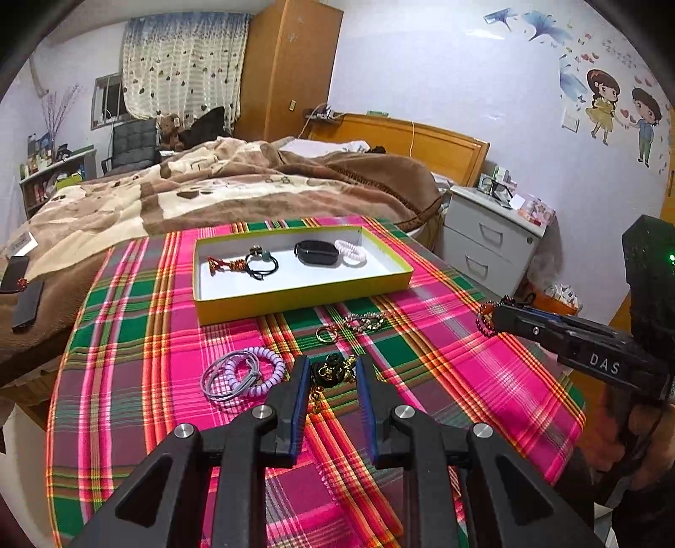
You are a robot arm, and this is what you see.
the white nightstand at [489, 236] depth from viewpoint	82.7cm.
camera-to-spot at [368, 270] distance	39.0cm.
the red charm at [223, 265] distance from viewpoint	33.3cm.
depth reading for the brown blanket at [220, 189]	77.5cm.
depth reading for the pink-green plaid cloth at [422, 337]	28.9cm.
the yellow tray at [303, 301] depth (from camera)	29.1cm.
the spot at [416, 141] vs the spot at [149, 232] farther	The spot at [416, 141].
